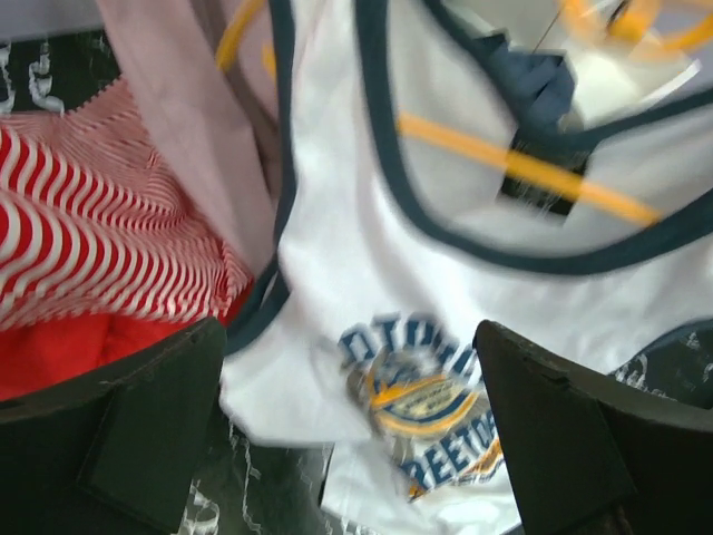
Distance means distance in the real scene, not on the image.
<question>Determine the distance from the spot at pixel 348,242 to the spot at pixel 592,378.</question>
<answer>Roughly 182 millimeters</answer>
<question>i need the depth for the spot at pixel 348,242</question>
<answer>Roughly 261 millimeters</answer>
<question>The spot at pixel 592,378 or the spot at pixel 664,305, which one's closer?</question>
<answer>The spot at pixel 592,378</answer>
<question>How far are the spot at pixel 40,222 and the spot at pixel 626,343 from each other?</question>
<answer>Roughly 301 millimeters</answer>
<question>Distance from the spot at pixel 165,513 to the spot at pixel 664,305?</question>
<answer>Roughly 249 millimeters</answer>
